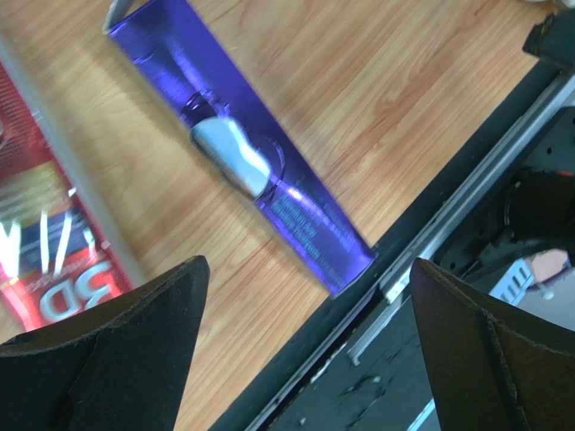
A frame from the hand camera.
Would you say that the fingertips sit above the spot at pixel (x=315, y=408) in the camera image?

Yes.

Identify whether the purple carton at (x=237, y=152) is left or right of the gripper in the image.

Pretty sure it's left.

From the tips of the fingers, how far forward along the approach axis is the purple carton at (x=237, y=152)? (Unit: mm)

Approximately 73 millimeters.

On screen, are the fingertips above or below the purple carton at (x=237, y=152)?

In the 2D image, the fingertips are below the purple carton at (x=237, y=152).

